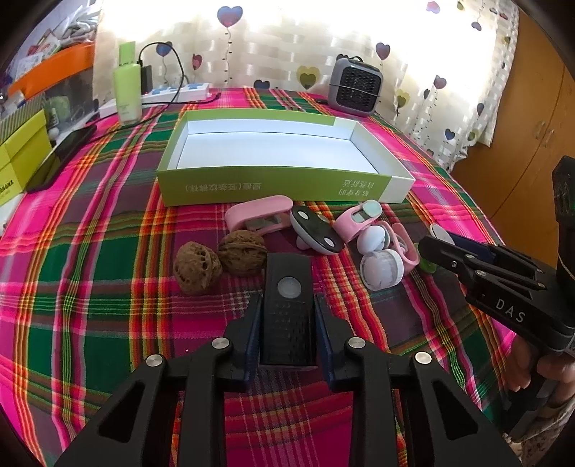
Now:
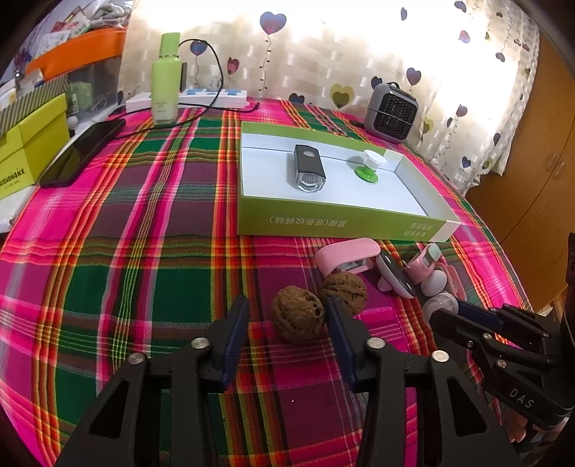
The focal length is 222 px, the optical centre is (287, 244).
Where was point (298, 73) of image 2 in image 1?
[260, 60]
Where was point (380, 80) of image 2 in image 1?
[345, 57]
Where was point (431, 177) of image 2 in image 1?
[398, 144]
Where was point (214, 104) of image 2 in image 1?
[176, 100]
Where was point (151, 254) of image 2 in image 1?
[99, 230]
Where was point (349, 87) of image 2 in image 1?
[315, 67]
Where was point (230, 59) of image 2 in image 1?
[194, 56]
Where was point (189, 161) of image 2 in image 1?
[141, 152]
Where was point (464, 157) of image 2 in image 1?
[447, 129]
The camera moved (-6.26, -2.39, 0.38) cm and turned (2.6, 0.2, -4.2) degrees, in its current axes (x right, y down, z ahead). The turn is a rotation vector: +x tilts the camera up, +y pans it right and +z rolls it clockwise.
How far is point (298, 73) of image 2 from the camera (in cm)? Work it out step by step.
Same point in image 1: (260, 60)
Lens distortion: too large to triangulate
Depth by eye ≈ 43.8 cm
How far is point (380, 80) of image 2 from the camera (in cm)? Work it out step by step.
Same point in image 1: (345, 57)
Lens distortion: too large to triangulate
Depth by eye ≈ 45.6 cm
